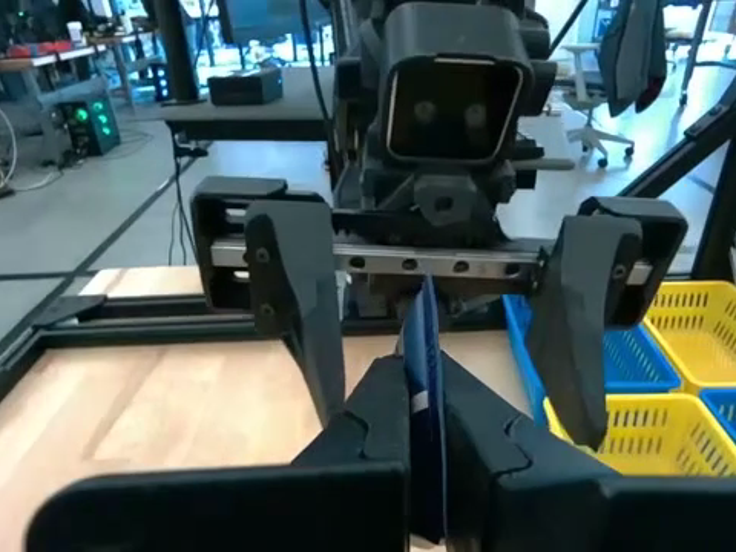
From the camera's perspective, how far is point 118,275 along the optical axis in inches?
27.08

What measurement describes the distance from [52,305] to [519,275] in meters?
0.579

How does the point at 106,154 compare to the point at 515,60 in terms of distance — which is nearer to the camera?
the point at 515,60

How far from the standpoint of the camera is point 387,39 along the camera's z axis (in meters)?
0.178

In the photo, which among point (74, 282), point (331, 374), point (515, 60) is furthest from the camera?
point (74, 282)

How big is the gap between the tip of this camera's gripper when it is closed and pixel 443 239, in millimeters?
92

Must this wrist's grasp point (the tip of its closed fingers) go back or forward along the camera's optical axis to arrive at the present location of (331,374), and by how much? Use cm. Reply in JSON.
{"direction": "forward", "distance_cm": 2.6}

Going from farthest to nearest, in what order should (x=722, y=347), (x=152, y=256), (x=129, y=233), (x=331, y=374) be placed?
(x=129, y=233) > (x=152, y=256) > (x=722, y=347) > (x=331, y=374)

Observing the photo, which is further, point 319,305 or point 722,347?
point 722,347

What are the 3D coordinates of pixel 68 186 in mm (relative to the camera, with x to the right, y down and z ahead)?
(-2325, -696, 3836)

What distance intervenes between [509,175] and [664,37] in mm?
3747

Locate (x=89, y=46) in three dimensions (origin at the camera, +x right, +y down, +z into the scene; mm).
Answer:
(-2609, -2149, 4639)

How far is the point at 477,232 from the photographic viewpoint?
0.629 ft

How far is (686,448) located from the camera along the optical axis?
0.360 m

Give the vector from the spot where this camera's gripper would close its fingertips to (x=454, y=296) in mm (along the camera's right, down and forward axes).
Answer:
(26, -11, 100)

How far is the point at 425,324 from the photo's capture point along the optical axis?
0.314ft

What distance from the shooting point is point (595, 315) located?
15.2cm

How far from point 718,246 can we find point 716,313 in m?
0.068

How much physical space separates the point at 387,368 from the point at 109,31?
5.968 metres

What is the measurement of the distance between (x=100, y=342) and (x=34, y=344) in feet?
0.213

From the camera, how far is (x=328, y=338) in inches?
5.64

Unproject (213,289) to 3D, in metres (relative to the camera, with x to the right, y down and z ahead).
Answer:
(-0.062, 0.005, 0.198)

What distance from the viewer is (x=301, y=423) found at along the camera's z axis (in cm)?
43.3

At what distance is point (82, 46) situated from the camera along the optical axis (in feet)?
14.999

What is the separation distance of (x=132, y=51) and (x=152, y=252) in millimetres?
3482

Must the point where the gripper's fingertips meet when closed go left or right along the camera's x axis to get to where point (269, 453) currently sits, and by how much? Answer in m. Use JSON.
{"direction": "left", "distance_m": 0.092}

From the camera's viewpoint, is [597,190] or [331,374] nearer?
[331,374]
